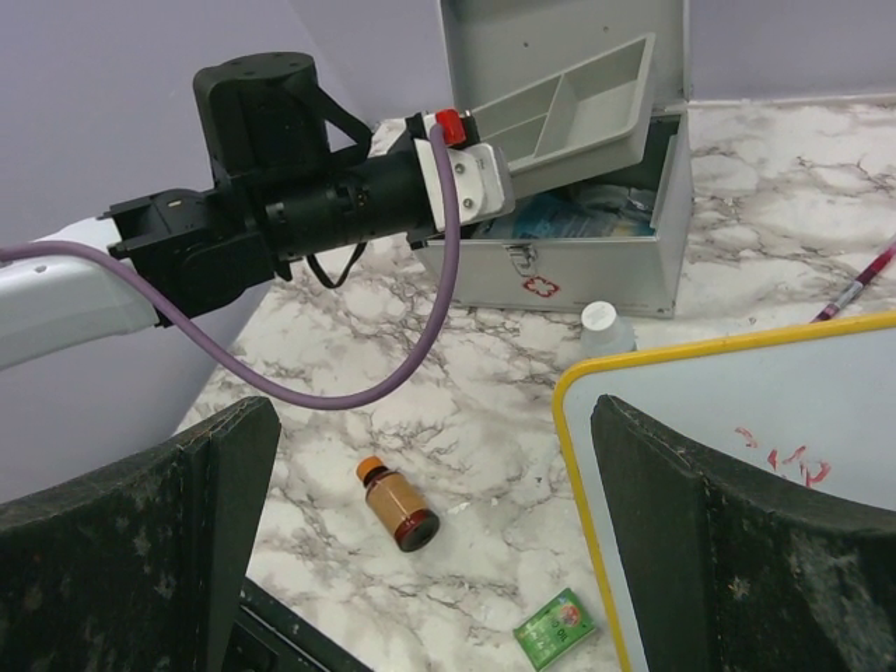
how far left or right do the fingers have to go to be in line with the brown bottle at [402, 511]
I need it in millimetres.
left by 39 mm
By how much, and which way, is the grey divided tray at [564, 129] off to the side of the gripper, in millimetres?
right by 111 mm
What is the forward (approach-axis) distance from the jaw tips to the brown bottle at [402, 511], in millimetres?
122 mm
What forward advance puts the fingertips level with the grey divided tray at [564, 129], in millimetres?
387 mm
